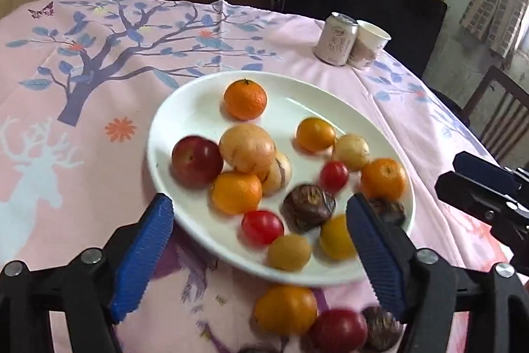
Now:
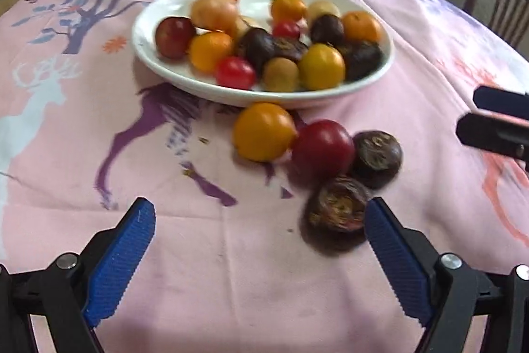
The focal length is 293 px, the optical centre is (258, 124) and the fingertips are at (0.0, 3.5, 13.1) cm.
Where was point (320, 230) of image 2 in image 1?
out of view
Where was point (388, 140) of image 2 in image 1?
[395, 320]
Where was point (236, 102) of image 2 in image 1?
[261, 276]
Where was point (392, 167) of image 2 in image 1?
[393, 344]
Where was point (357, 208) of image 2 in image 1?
out of view
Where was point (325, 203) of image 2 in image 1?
out of view
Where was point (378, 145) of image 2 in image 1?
[386, 328]
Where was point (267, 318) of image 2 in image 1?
out of view
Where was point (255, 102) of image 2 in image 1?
[283, 284]
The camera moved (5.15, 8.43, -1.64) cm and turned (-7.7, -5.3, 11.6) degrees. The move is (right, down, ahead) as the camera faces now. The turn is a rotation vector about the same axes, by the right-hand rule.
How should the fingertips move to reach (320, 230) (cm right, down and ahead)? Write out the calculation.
Same point in image 1: out of view, so can't triangulate
Depth: about 14.3 cm
Right of the camera: about 3.2 cm
Down from the camera: about 5.5 cm
Offset = (right, down, depth) - fingertips = (3.2, 5.5, 14.3) - (0.0, 3.5, 13.1) = (3.2, 2.0, 1.2) cm
Between the fingers? no
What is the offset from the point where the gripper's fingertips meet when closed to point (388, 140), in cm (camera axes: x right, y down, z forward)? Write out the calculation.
Same point in image 1: (395, 320)
Lens distortion: too large to triangulate
Depth: about 18.1 cm
Right of the camera: about 8.7 cm
Down from the camera: about 1.1 cm
Offset = (right, down, depth) - fingertips = (8.7, 1.1, 18.1) - (0.0, 3.5, 13.1) = (8.7, -2.4, 5.0) cm
Between the fingers? no
